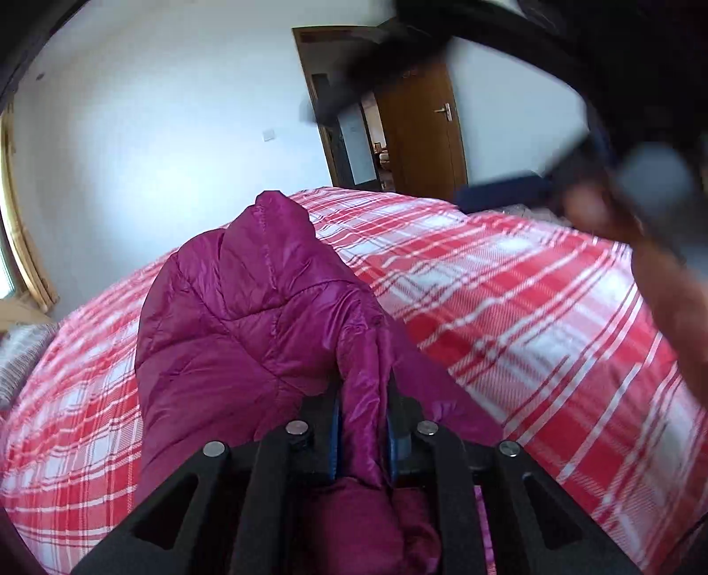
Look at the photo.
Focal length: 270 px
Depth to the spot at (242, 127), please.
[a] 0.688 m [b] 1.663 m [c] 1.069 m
b
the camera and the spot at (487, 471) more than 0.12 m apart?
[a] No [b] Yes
a
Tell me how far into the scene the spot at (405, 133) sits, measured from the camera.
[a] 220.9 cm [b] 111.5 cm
a
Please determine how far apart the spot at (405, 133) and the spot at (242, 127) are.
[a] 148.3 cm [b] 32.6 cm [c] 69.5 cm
a
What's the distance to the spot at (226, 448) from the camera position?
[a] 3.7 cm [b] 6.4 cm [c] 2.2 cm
b
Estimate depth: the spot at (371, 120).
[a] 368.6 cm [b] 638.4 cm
a
